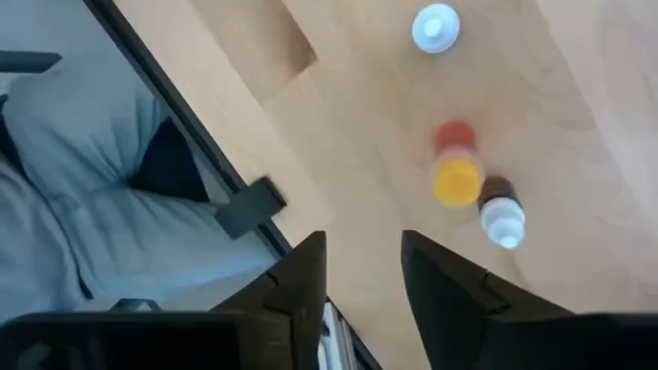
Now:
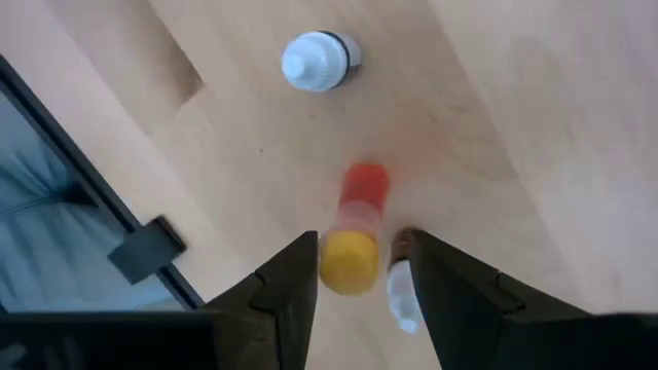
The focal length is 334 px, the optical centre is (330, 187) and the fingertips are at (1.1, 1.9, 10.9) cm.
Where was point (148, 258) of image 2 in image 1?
[249, 216]
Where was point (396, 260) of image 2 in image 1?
[486, 199]
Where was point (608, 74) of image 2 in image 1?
out of view
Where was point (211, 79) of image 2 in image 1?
[324, 54]
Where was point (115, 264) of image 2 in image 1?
[219, 222]
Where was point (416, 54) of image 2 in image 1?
[510, 26]
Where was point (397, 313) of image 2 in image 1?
[493, 238]
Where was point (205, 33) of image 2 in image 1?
[322, 16]
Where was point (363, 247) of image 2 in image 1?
[470, 170]
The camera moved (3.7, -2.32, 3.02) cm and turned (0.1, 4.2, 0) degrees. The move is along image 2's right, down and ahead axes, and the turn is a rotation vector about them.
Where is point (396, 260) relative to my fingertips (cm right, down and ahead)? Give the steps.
In image 1: (486, 199)
Lens distortion: small
Without the rotation = (486, 199) rotated by (-0.1, -4.2, 0) degrees = (457, 199)
Shift in x = 457 - 396 = 61 px
Pixels from centre = 457 - 330 = 127 px
Depth = (focal length * move right - pixels from centre * move ahead) / shift = (334 * 3.7 - 127 * 3.02) / 61 = (1235.8 - 383.54) / 61 = 852.26 / 61 = 14.0 cm
Right of the camera = (x - centre x) * depth / focal length = (396 - 330) * 14.0 / 334 = 2.8 cm
Down from the camera = (y - centre y) * depth / focal length = (260 - 187) * 14.0 / 334 = 3.1 cm
From the fingertips = (right, down, depth) - fingertips = (2.8, 3.1, 14.0) - (1.1, 1.9, 10.9) = (1.7, 1.2, 3.1) cm
Between the fingers? no
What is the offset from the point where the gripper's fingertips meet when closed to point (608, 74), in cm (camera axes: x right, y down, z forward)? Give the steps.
In image 1: out of view, so can't triangulate
Estimated depth ≈ 11.2 cm
Right of the camera = (x - centre x) * depth / focal length = (608 - 330) * 11.2 / 334 = 9.3 cm
Down from the camera = (y - centre y) * depth / focal length = (74 - 187) * 11.2 / 334 = -3.8 cm
From the fingertips = (right, down, depth) - fingertips = (9.3, -3.8, 11.2) - (1.1, 1.9, 10.9) = (8.2, -5.7, 0.3) cm
Between the fingers? no
